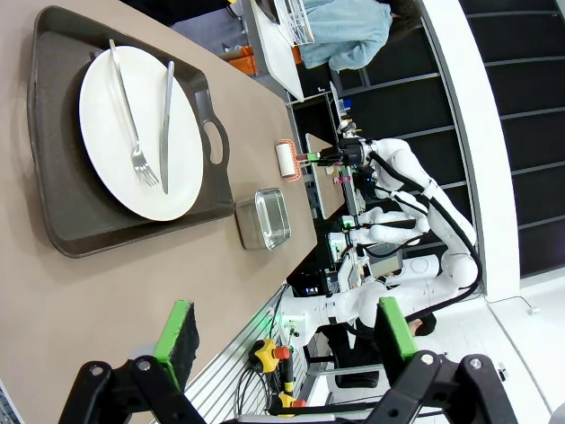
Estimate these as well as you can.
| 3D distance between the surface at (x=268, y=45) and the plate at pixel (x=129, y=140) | 108cm |
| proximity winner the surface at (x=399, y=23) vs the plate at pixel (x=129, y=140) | The plate at pixel (x=129, y=140) |
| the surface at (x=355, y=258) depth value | 263cm |
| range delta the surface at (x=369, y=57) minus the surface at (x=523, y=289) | -213cm |
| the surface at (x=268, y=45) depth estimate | 126cm |
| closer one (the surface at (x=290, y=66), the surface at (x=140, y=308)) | The surface at (x=140, y=308) |
